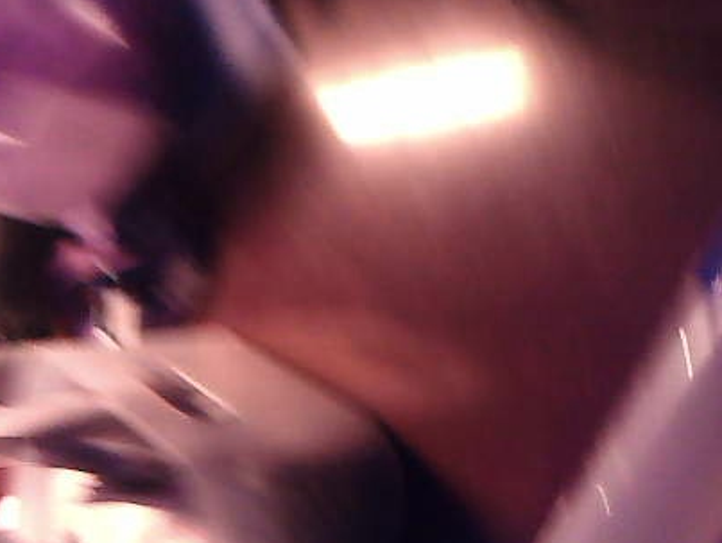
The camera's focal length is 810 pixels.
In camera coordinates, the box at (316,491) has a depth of 0.265 m.
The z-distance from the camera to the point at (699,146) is 0.210 m.
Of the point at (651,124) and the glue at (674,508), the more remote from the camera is the point at (651,124).
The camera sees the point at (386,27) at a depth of 0.296 m.
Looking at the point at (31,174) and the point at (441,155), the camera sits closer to the point at (441,155).
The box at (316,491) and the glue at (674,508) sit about 0.120 m from each other.
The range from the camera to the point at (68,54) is 0.349 m.
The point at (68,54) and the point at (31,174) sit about 0.066 m from each other.
